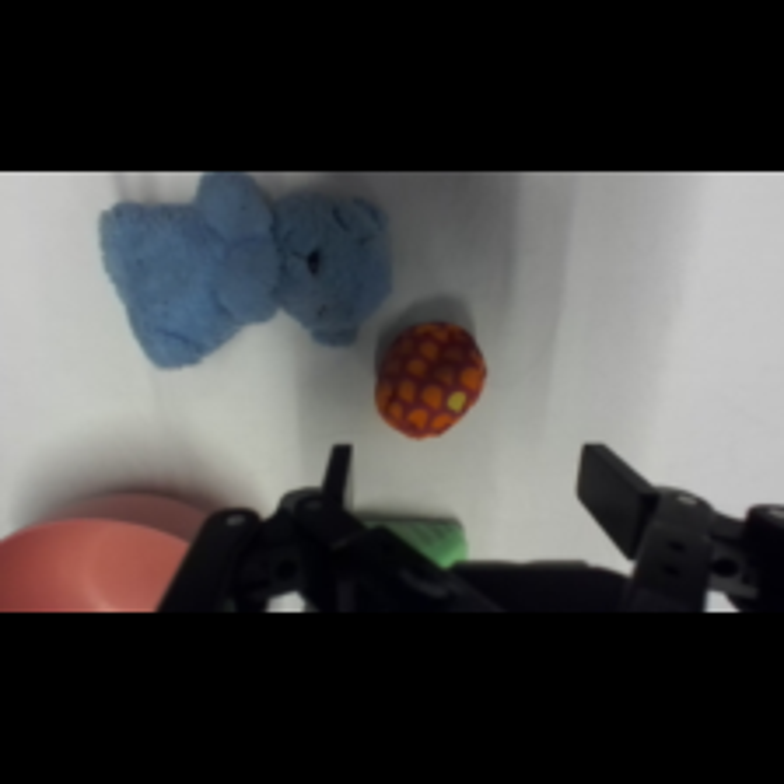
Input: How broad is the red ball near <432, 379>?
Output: about 5.5 cm
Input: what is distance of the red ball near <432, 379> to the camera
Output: about 21.7 cm
